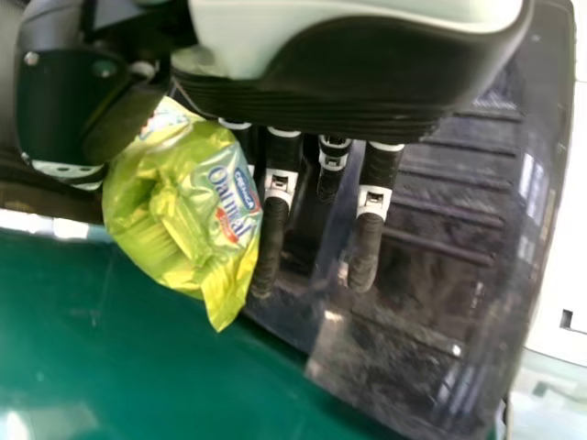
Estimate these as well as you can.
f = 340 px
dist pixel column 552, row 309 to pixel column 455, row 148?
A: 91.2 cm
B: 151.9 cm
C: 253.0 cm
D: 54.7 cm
D
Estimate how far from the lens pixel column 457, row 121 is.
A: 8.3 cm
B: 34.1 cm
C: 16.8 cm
C
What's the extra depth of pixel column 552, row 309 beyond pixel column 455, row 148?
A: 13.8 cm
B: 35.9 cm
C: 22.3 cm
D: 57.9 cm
B
